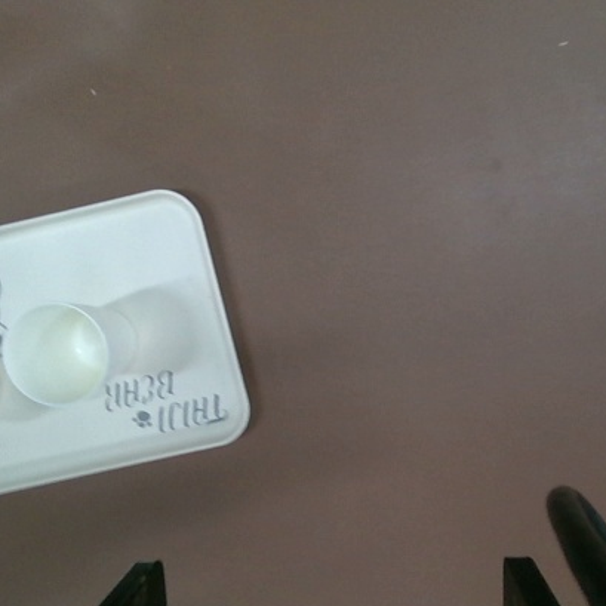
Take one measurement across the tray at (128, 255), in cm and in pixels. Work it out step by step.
Actual size ≈ 22.4 cm
Edge pixels: (29, 219), (85, 474)
Size in the image = √((85 - 29)² + (474 - 219)²) = 261 px
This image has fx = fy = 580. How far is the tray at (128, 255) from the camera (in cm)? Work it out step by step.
Distance = focal length × actual size / size in the image = 580 × 22.4 / 261 = 49.8 cm
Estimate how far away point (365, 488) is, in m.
0.517
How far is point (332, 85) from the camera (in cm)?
46.3
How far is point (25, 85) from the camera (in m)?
0.459
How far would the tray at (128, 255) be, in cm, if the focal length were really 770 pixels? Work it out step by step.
Distance = focal length × actual size / size in the image = 770 × 22.4 / 261 = 66.1 cm
